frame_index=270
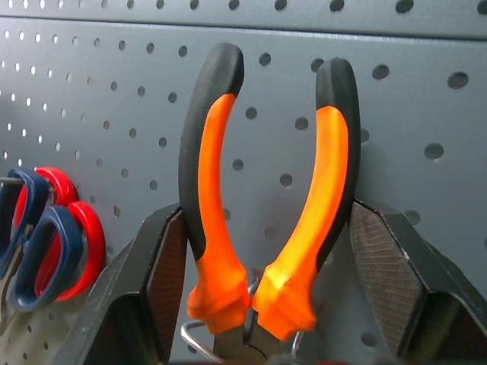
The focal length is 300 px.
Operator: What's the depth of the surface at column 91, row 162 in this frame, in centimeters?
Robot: 20.0 cm.
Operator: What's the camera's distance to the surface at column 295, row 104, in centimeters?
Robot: 13.4 cm.
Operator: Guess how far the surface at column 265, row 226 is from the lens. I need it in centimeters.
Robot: 14.0 cm.
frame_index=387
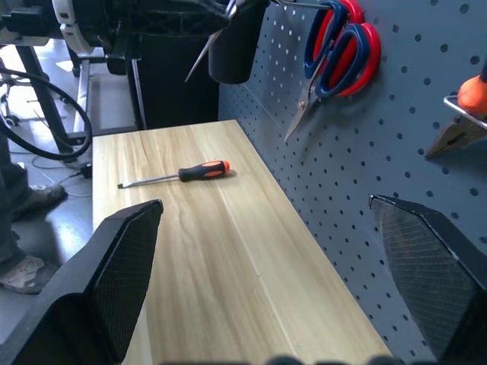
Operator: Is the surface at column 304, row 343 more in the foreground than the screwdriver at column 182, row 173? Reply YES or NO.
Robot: YES.
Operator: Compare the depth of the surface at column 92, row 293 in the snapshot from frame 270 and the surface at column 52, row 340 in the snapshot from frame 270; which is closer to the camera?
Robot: The surface at column 92, row 293 in the snapshot from frame 270.
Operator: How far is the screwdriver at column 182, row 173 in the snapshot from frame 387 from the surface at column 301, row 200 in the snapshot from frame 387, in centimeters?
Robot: 19.4 cm.
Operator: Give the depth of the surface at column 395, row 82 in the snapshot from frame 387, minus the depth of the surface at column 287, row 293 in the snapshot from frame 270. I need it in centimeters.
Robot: 16.5 cm.
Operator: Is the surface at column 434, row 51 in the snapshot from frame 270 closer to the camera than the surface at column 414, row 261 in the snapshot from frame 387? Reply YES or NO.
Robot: NO.
